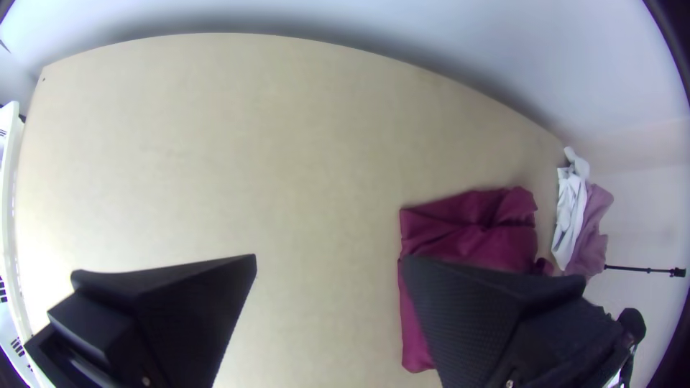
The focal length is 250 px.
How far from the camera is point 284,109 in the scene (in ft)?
0.76

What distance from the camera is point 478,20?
0.859 feet

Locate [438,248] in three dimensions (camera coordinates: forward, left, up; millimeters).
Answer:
(256, -124, -56)

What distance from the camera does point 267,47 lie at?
228mm

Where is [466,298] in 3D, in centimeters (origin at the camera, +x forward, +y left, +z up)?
(6.0, -4.1, -2.9)

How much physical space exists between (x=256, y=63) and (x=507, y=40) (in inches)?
16.44

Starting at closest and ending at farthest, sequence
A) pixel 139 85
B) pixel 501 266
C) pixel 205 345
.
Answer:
pixel 205 345
pixel 139 85
pixel 501 266

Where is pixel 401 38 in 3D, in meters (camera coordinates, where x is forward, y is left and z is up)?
(0.352, -0.128, 0.279)

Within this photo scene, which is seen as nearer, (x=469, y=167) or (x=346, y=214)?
(x=346, y=214)

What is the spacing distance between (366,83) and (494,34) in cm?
28.6

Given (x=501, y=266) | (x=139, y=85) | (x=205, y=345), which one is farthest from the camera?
(x=501, y=266)

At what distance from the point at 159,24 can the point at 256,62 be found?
0.928 feet

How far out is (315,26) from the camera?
1.111 ft

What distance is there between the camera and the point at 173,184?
0.20 m

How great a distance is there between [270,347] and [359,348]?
0.10 meters

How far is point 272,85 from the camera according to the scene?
228 millimetres

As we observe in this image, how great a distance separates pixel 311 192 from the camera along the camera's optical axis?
232 millimetres

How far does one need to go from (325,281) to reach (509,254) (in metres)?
0.26

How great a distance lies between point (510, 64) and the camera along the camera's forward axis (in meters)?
0.34

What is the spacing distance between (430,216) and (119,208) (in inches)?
13.07

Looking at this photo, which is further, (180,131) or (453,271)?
(180,131)

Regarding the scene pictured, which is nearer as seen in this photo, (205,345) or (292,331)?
(205,345)

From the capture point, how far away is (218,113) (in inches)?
8.39
